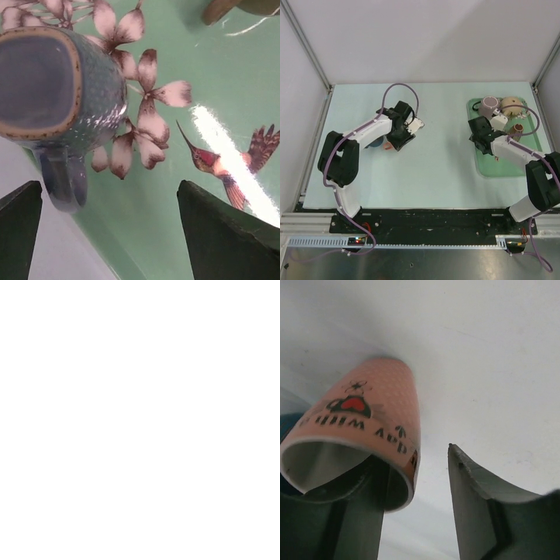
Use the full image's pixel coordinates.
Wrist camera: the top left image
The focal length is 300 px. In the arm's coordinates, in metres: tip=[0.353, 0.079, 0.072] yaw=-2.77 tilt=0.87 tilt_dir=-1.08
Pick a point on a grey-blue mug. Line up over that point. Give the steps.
Grey-blue mug: pixel (50, 83)
Where the gripper would land: (121, 177)
Offset right in the image ≈ -0.016 m
Offset up in the image ≈ 0.044 m
Image right, in the arm's axes = (cos(yaw), sin(yaw)) = (cos(-2.77), sin(-2.77)) = (-0.932, -0.363)
Image up, in the arm's axes = (-sin(yaw), cos(yaw)) = (0.363, -0.932)
Move = offset right · image right + offset up · image up = -0.016 · (-0.932, -0.363) + 0.044 · (0.363, -0.932) = (0.031, -0.035) m
Target = tip + move = (0.353, 0.079) + (0.031, -0.035) = (0.384, 0.044) m
Length of the move = √(0.031² + (-0.035)²) = 0.047 m
Already lined up (within 0.02 m)? 0.047 ≥ 0.02, so no
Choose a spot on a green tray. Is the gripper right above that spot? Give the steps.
Green tray: pixel (232, 106)
Where the gripper would land: (121, 177)
Offset right in the image ≈ 0.071 m
Offset up in the image ≈ 0.045 m
Image right, in the arm's axes = (cos(yaw), sin(yaw)) = (cos(-2.77), sin(-2.77)) = (-0.932, -0.363)
Image up, in the arm's axes = (-sin(yaw), cos(yaw)) = (0.363, -0.932)
Move = offset right · image right + offset up · image up = 0.071 · (-0.932, -0.363) + 0.045 · (0.363, -0.932) = (-0.050, -0.068) m
Target = tip + move = (0.353, 0.079) + (-0.050, -0.068) = (0.303, 0.011) m
Length of the move = √((-0.050)² + (-0.068)²) = 0.084 m
Lined up (within 0.02 m)? 0.084 ≥ 0.02, so no
